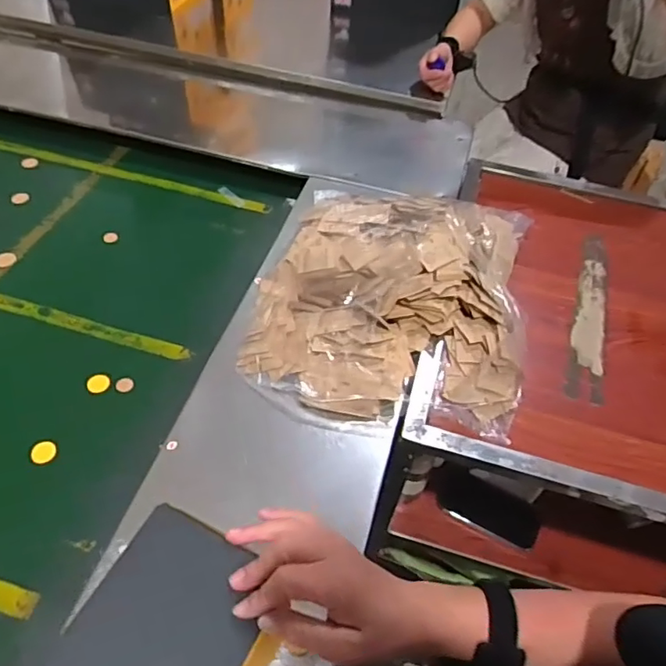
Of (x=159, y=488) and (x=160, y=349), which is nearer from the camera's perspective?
(x=159, y=488)

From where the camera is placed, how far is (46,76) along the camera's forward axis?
1.189 m

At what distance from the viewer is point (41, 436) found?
78.8 cm

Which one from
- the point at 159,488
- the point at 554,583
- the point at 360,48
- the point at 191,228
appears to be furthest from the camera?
the point at 360,48

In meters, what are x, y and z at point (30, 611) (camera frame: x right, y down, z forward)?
(-0.324, 0.298, 0.600)

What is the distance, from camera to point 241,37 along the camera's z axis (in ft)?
5.457

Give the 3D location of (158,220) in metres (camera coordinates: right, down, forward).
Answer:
(-0.316, -0.203, 1.014)

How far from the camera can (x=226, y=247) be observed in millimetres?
963

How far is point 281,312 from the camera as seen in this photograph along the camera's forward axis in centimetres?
79.4

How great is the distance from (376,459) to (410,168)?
0.695 m

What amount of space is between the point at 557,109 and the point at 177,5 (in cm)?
94.9

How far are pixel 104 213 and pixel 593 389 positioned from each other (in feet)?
2.811

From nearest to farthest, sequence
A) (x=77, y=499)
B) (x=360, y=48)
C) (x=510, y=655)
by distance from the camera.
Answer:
(x=510, y=655) < (x=77, y=499) < (x=360, y=48)

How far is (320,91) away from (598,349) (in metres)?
0.872

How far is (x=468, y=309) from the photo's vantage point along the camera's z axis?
79.1 cm

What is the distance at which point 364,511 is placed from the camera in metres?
0.670

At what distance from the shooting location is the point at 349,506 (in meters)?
0.677

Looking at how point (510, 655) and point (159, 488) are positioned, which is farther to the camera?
point (159, 488)

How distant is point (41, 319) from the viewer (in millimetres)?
854

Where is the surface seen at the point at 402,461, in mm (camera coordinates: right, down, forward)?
(89, 166, 723)

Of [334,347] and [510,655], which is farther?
[334,347]

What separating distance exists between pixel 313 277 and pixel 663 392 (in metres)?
0.530

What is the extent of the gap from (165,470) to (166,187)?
60.9 cm
